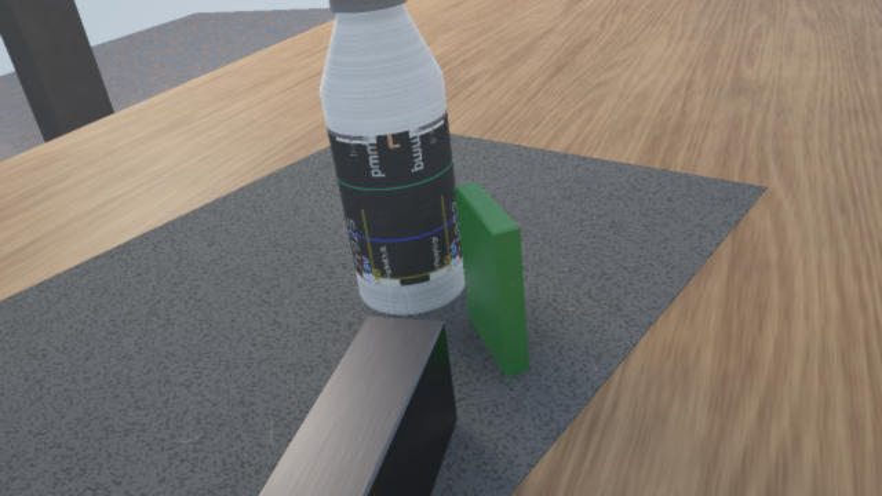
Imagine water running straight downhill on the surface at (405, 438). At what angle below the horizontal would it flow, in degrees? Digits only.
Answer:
90
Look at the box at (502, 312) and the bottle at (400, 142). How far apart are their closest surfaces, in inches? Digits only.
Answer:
0.6
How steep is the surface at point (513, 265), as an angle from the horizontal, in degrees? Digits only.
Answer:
90
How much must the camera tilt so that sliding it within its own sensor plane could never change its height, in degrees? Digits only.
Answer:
61
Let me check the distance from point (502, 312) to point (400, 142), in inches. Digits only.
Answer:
3.0
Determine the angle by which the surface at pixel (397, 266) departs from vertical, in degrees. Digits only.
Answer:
0
